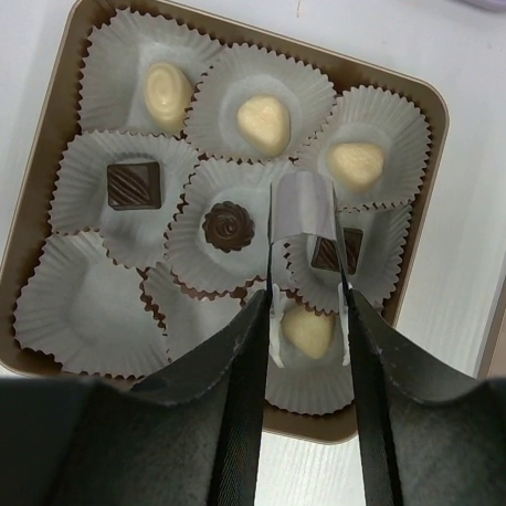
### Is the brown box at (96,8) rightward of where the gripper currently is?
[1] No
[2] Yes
[1]

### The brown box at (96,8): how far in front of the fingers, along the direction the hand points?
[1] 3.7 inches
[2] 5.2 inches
[2]

